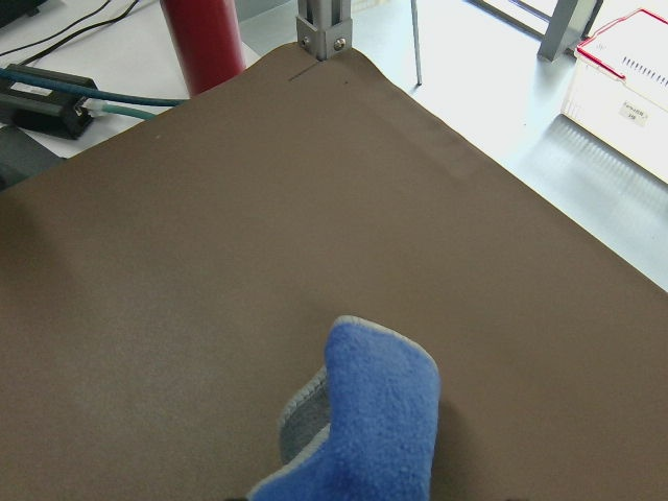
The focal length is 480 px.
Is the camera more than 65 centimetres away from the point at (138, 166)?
nope
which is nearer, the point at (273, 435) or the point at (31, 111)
the point at (273, 435)
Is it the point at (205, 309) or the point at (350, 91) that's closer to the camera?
the point at (205, 309)
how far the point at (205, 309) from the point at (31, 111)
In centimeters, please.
~32.6 centimetres
